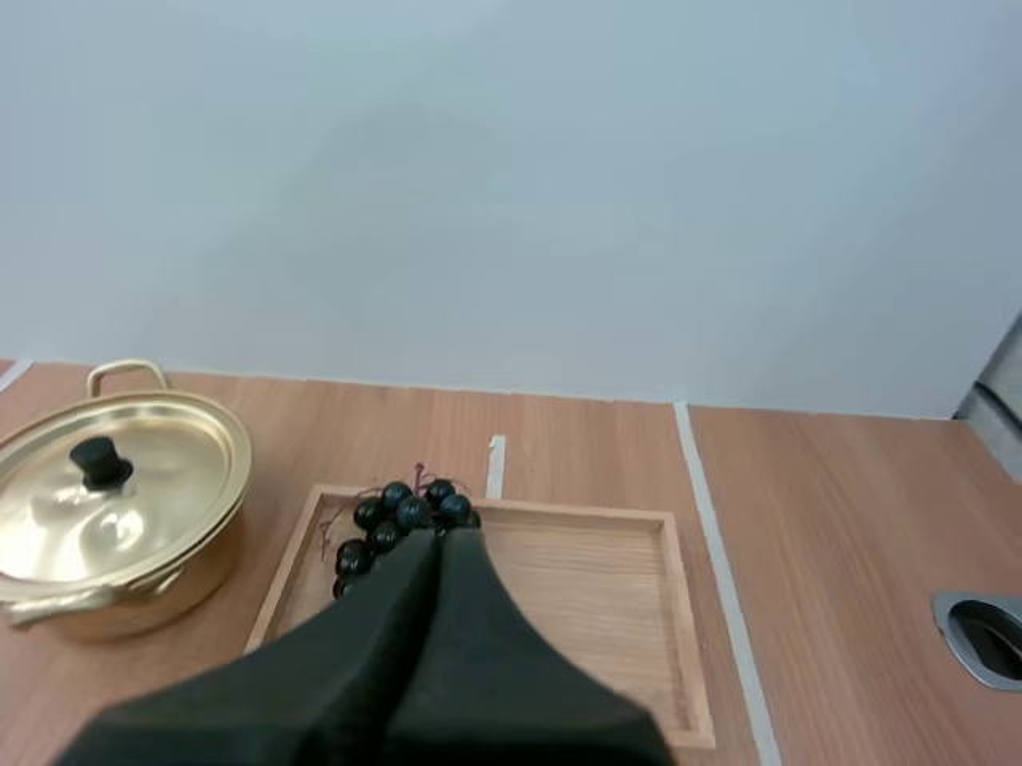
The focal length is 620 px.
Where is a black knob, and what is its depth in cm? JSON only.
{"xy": [101, 460], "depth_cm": 35.5}
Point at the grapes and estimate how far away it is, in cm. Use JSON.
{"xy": [401, 511], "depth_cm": 37.6}
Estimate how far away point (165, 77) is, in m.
0.410
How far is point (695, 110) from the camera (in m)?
0.411
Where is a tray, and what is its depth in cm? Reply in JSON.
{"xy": [591, 592], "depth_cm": 40.4}
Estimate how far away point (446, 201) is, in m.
0.460
